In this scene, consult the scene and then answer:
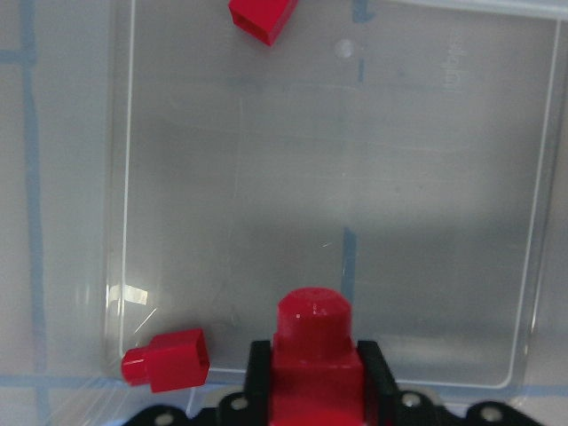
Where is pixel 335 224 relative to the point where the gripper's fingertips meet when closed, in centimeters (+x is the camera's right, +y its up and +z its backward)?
(2.5, 5.0, -15.1)

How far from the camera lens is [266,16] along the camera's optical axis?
26.9cm

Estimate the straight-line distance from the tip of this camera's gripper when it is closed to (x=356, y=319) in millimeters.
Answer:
167

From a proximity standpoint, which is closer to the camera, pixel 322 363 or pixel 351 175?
pixel 322 363

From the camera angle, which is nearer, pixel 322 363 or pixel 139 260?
pixel 322 363

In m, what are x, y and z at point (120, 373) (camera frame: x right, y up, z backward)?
(-0.130, -0.125, -0.318)

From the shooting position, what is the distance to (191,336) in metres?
0.30

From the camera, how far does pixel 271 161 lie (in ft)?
1.00

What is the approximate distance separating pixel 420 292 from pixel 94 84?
11.33 inches

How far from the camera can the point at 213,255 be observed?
0.31 meters

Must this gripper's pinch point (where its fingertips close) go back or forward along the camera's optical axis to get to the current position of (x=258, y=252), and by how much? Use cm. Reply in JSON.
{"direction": "forward", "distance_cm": 15.1}

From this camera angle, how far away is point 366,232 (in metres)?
0.31

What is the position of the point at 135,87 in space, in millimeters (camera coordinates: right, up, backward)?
(-110, 90, -295)

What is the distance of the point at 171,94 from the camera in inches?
11.68

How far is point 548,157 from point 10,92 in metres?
0.40

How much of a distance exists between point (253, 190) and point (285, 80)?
83 millimetres

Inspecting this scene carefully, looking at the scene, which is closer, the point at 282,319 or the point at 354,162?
the point at 282,319

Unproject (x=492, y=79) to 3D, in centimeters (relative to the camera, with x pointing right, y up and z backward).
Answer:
(15.1, 9.9, -30.4)

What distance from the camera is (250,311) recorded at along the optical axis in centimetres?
31.6

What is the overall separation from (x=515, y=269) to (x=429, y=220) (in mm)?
80

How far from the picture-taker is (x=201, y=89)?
0.974 ft

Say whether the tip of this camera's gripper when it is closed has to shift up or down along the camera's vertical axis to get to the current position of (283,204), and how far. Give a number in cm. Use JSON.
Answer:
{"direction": "up", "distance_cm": 6.5}

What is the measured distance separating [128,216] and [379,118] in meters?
0.20

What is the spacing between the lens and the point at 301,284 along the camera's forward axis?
316 mm

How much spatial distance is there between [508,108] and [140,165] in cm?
27.7
